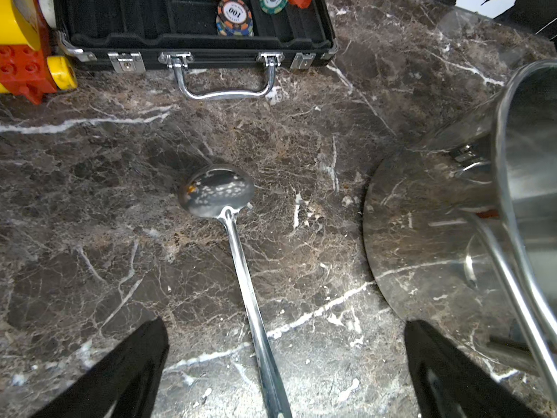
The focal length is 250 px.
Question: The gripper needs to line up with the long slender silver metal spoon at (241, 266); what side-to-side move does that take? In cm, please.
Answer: left: 4.3 cm

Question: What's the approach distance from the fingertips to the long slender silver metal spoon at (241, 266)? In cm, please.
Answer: 12.7 cm

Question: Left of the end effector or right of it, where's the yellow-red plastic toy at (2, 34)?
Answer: left

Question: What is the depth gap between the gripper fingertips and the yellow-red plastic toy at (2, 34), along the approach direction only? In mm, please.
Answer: 156 mm

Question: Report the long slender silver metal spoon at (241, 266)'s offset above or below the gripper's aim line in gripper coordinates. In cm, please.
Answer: down: 8.8 cm

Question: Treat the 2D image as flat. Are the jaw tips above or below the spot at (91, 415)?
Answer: above

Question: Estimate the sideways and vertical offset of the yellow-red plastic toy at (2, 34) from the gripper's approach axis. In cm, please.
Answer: left: 21.4 cm / up: 10.3 cm

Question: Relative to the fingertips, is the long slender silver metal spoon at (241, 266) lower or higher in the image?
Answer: higher

